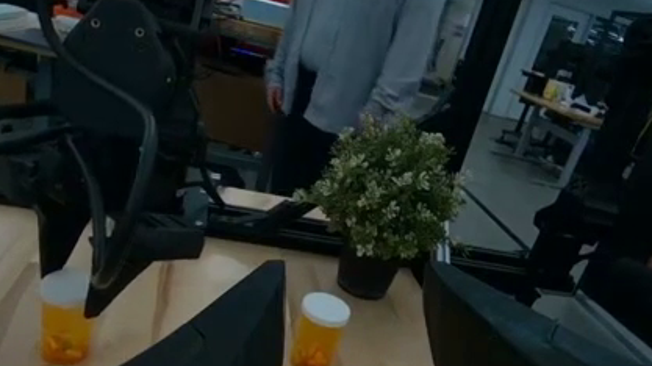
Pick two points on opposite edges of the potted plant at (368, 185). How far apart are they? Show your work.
Physical size: about 15.6 cm
Endpoints: (334, 147), (427, 251)
Apparent size = sqrt((427 - 334)^2 + (251 - 147)^2) = 140 px
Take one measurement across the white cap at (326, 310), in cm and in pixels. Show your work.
Physical size: about 4.5 cm
Endpoints: (302, 310), (349, 310)
Apparent size = 349 - 302 = 47 px
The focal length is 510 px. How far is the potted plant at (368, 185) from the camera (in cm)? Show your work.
Depth = focal length * physical size / apparent size = 510 * 15.6 / 140 = 56.8 cm
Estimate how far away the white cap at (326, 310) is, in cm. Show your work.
Depth = focal length * physical size / apparent size = 510 * 4.5 / 47 = 48.8 cm
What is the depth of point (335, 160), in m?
0.575
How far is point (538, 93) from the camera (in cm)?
514.9
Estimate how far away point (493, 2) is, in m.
0.597
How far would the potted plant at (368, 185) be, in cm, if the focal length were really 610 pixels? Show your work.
Depth = focal length * physical size / apparent size = 610 * 15.6 / 140 = 68.0 cm
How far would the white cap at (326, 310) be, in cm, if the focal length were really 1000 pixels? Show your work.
Depth = focal length * physical size / apparent size = 1000 * 4.5 / 47 = 95.7 cm
